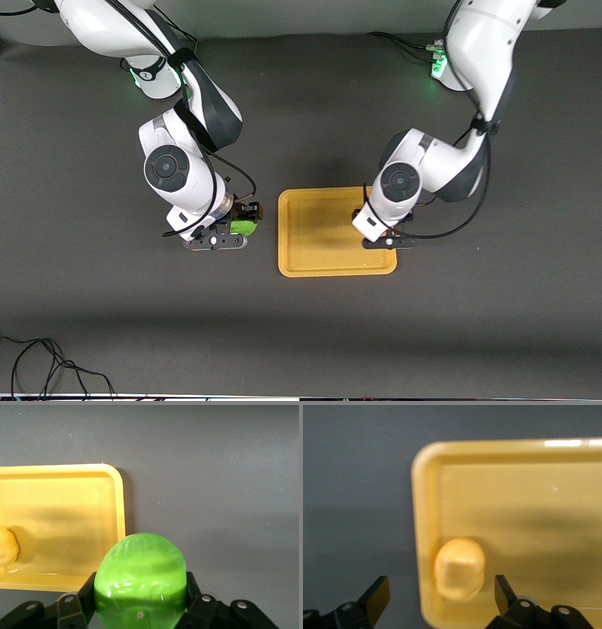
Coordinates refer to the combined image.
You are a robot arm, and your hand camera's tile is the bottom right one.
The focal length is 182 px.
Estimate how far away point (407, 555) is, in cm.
27.9
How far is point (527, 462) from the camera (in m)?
0.23
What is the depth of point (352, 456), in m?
0.25
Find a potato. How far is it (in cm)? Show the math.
Position in the image: (460, 568)
Edge pixels: (457, 601), (461, 538)
Size in pixels = sqrt((461 - 457)^2 + (601 - 538)^2) = 63 px
True size ≈ 7.9 cm
Depth = focal length * true size / size in pixels = 182 * 7.9 / 63 = 22.8 cm
